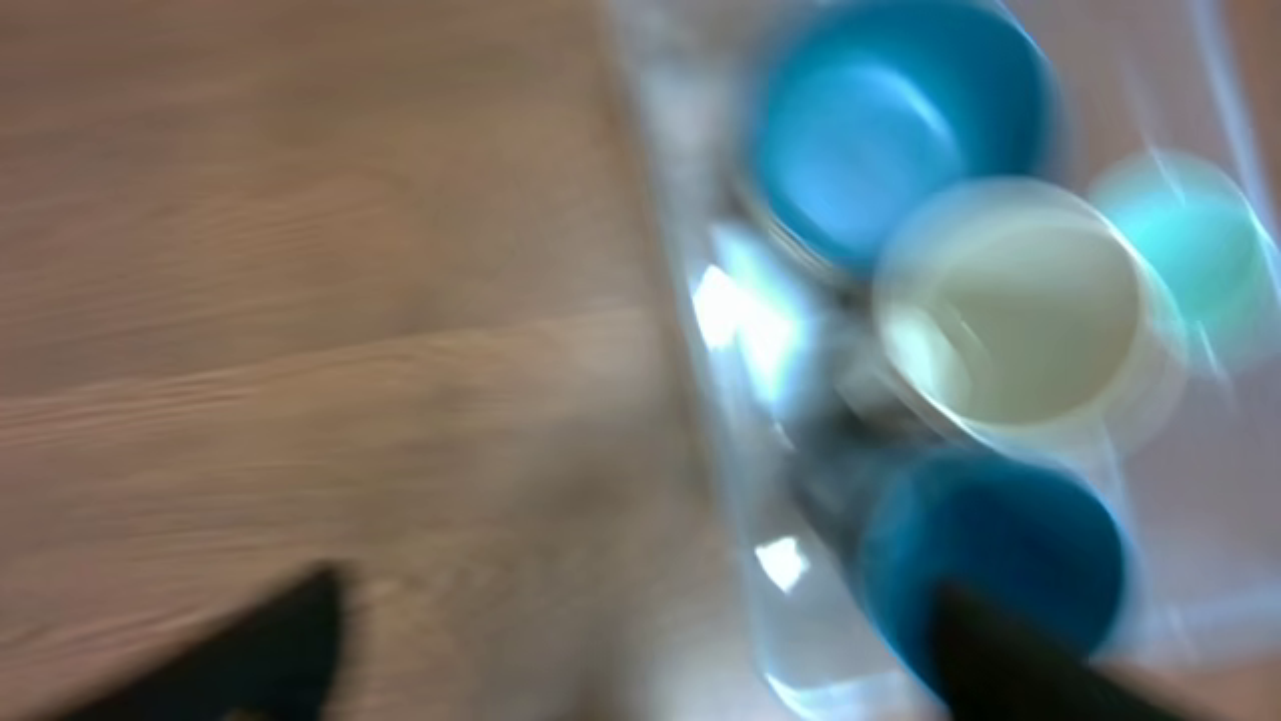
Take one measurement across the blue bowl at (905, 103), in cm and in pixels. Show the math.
Real size: about 17.1 cm
Opposite edges: (753, 201), (1024, 34)
Apparent size = sqrt((1024 - 753)^2 + (201 - 34)^2) = 318 px
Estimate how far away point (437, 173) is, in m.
0.46
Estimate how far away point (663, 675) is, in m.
0.43
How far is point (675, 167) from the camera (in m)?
0.45
